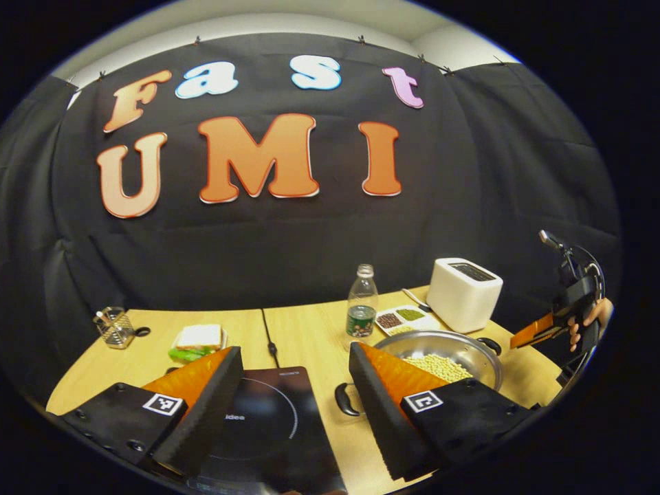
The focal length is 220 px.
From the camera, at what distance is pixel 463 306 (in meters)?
0.471

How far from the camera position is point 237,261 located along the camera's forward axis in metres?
0.643

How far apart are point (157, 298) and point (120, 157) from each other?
61.6 cm

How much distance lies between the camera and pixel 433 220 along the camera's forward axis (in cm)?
79.3

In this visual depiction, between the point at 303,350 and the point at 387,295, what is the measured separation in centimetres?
37.7

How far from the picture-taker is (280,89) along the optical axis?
563 mm

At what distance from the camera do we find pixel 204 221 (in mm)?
583

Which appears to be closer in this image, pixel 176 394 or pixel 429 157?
pixel 176 394

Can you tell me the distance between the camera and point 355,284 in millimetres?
444

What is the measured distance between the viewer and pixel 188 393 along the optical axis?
6.4 centimetres

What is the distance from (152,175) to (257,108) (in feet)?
1.361

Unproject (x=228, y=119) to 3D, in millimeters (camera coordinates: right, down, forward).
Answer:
(-290, -460, 521)

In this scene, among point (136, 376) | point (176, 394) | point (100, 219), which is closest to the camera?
point (176, 394)

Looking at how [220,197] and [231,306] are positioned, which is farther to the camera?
[231,306]

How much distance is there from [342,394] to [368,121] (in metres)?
0.851

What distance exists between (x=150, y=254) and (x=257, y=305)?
43.1 centimetres

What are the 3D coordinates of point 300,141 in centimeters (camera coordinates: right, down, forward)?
(-7.7, -36.8, 59.6)

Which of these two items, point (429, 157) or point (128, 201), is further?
point (429, 157)

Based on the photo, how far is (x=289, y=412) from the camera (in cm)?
24.1

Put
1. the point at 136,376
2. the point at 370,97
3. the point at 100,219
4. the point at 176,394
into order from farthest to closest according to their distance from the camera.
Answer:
the point at 370,97, the point at 100,219, the point at 136,376, the point at 176,394

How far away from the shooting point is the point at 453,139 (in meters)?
0.749

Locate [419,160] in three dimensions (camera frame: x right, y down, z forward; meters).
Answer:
(0.349, -0.362, 0.721)

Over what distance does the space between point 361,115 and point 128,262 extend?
3.412 feet
